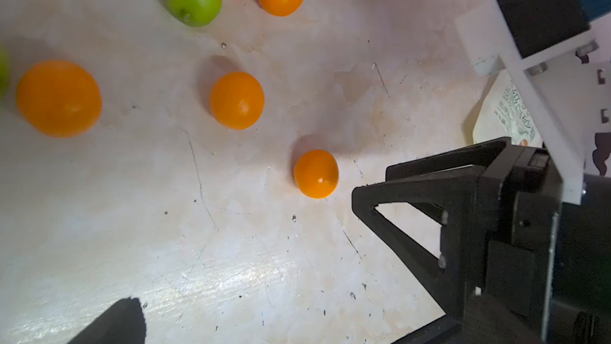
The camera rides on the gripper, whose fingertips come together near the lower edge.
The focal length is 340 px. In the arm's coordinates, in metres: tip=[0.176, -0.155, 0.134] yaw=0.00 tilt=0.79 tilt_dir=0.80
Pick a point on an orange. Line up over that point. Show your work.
Orange: pixel (315, 173)
Going straight down, the gripper lands at: (170, 232)
Error right in the image ~ 0.091 m
Error up in the image ~ 0.030 m
Image right, in the arm's axes = (cos(yaw), sin(yaw)) = (cos(0.00), sin(0.00)) = (1.000, 0.000)
Image up, in the arm's axes = (-sin(yaw), cos(yaw)) = (0.000, 1.000)
Move = error right * image right + error up * image up = 0.091 * (1.000, 0.000) + 0.030 * (0.000, 1.000) = (0.091, 0.030) m
Target = tip + move = (0.176, -0.155) + (0.091, 0.030) = (0.267, -0.125) m
Length of the move = sqrt(0.091**2 + 0.030**2) = 0.096 m
Lined up to begin with (within 0.02 m)? 0.096 >= 0.02, so no
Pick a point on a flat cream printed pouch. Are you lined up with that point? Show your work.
Flat cream printed pouch: pixel (504, 115)
Going straight down, the gripper lands at: (170, 232)
Error right in the image ~ 0.396 m
Error up in the image ~ 0.084 m
Image right, in the arm's axes = (cos(yaw), sin(yaw)) = (cos(0.00), sin(0.00)) = (1.000, 0.000)
Image up, in the arm's axes = (-sin(yaw), cos(yaw)) = (0.000, 1.000)
Move = error right * image right + error up * image up = 0.396 * (1.000, 0.000) + 0.084 * (0.000, 1.000) = (0.396, 0.084) m
Target = tip + move = (0.176, -0.155) + (0.396, 0.084) = (0.572, -0.071) m
Length of the move = sqrt(0.396**2 + 0.084**2) = 0.405 m
Lined up (within 0.02 m)? 0.405 >= 0.02, so no
